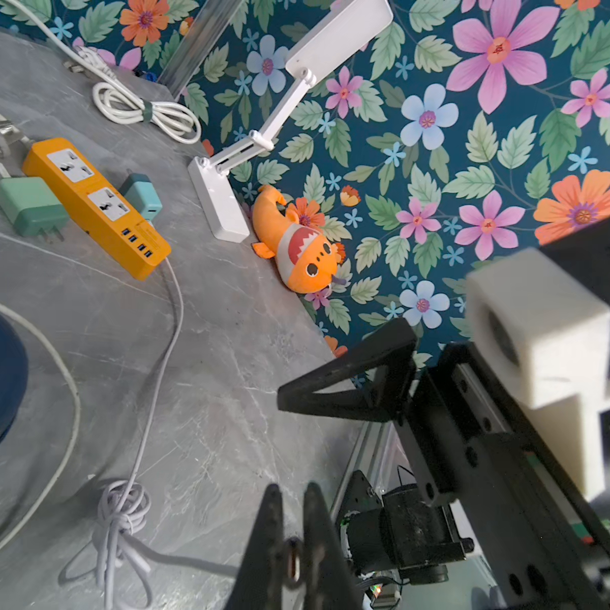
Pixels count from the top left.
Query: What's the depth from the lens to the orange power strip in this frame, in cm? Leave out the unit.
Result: 36.6
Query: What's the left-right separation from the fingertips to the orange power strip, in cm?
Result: 21.3 left
